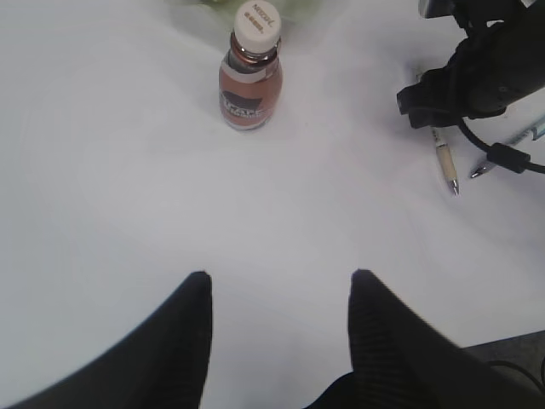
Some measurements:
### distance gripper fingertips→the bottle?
23.8 centimetres.

